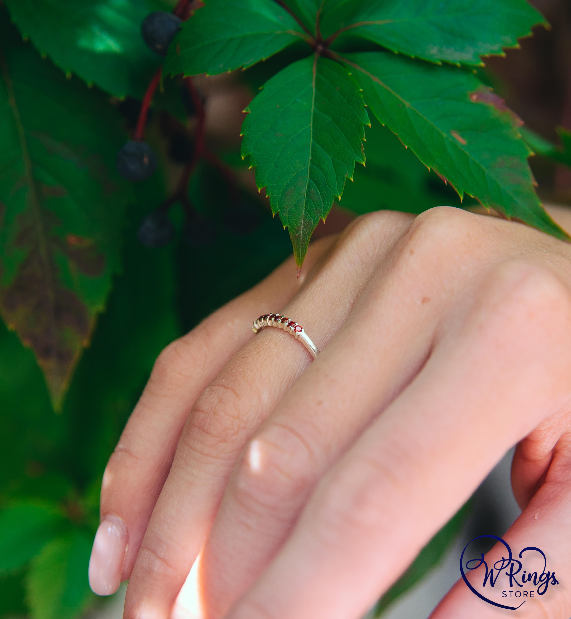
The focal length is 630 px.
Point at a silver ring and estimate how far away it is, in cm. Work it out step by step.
Pixel: (287, 328)
Opposite edges: (260, 316), (318, 349)
Size in the image = √((318 - 260)² + (349 - 316)²) = 67 px
Actual size ≈ 1.8 cm
Depth = focal length × actual size / size in the image = 630 × 1.8 / 67 = 16.9 cm
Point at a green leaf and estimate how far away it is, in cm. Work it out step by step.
Pixel: (305, 141)
Opposite edges: (297, 265), (316, 56)
Size in the image = √((316 - 297)² + (265 - 56)²) = 210 px
Actual size ≈ 5.2 cm
Depth = focal length × actual size / size in the image = 630 × 5.2 / 210 = 15.6 cm
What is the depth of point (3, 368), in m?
0.227
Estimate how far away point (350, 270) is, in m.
0.178
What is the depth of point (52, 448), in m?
0.243
